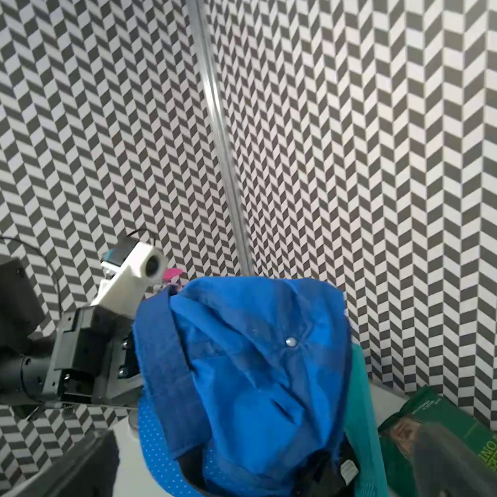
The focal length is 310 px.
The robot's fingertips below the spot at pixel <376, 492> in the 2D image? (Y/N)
N
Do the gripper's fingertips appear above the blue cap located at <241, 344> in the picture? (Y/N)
N
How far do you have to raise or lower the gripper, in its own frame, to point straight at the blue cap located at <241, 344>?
0.069 m down
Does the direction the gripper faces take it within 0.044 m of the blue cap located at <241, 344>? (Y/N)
N
